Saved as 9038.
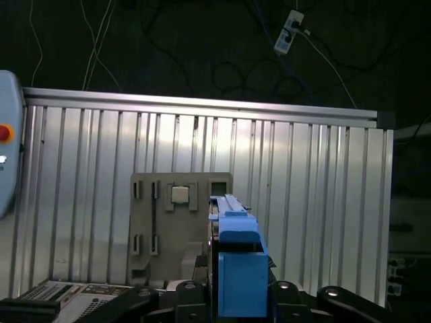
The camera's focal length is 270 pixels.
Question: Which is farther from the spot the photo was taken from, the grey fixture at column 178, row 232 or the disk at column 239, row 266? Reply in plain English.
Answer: The grey fixture is more distant.

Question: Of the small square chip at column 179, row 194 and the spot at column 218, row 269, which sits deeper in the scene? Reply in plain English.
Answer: The small square chip at column 179, row 194 is further away.

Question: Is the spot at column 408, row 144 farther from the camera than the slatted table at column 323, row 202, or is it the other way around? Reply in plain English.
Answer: The spot at column 408, row 144 is the more distant one.

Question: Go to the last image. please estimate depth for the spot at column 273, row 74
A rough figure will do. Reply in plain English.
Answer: Looks like 140 centimeters.

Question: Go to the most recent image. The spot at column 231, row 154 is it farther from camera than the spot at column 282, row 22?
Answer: no

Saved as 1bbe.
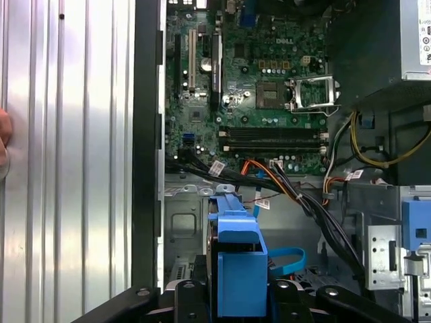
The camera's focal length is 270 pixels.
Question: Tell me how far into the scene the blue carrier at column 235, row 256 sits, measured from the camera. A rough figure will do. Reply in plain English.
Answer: Estimated at 11 centimeters.

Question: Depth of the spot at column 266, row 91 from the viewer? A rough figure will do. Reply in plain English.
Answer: Somewhere near 40 centimeters.

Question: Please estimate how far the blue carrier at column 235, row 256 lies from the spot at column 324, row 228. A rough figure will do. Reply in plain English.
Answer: I'd say 23 centimeters.

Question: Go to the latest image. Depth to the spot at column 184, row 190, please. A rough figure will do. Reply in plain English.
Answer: Maybe 24 centimeters.

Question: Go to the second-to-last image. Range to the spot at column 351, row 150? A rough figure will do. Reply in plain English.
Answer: The spot at column 351, row 150 sits about 56 centimeters away.

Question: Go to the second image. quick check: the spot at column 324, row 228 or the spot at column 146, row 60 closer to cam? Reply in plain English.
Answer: Closer: the spot at column 146, row 60

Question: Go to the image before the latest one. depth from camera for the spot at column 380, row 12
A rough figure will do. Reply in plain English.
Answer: The spot at column 380, row 12 sits about 141 centimeters away.

